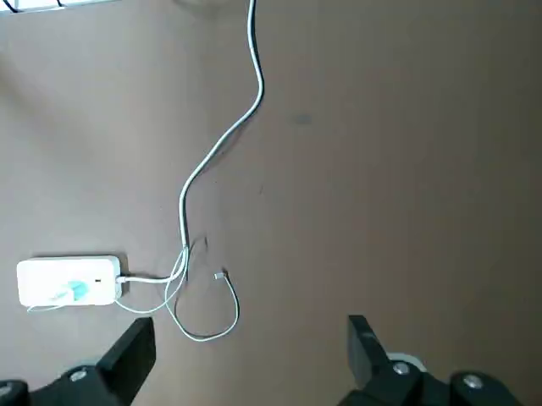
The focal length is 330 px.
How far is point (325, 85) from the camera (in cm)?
60.9
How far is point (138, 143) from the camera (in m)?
0.62
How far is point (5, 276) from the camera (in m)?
0.64
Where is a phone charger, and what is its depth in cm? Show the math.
Pixel: (46, 279)
Edge pixels: (18, 282), (116, 280)
Span in pixels = √((116 − 18)² + (282 − 280)²) = 98 px
Real span ≈ 18.6 cm
Distance from the camera = focal length × real span ÷ span in pixels = 330 × 18.6 ÷ 98 = 62.6 cm
